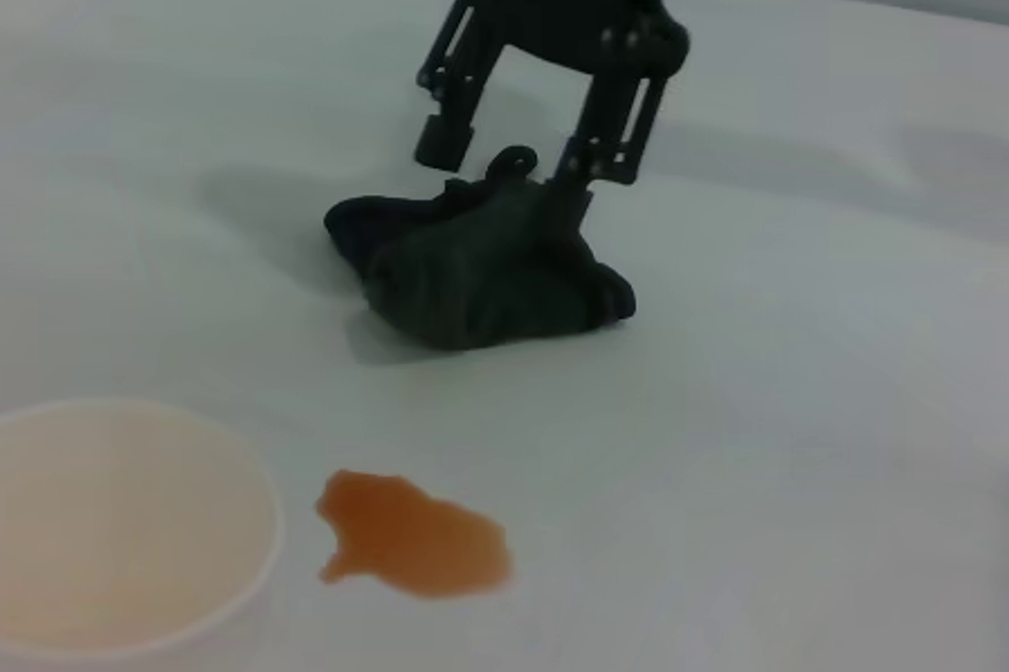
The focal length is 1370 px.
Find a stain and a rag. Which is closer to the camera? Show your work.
Stain: at (416, 536), depth ≈ 39.0 cm
Rag: at (484, 264), depth ≈ 48.2 cm
Depths: 39.0 < 48.2
Closer to the camera: stain
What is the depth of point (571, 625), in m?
0.36
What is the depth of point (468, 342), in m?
0.47
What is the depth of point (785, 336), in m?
0.51
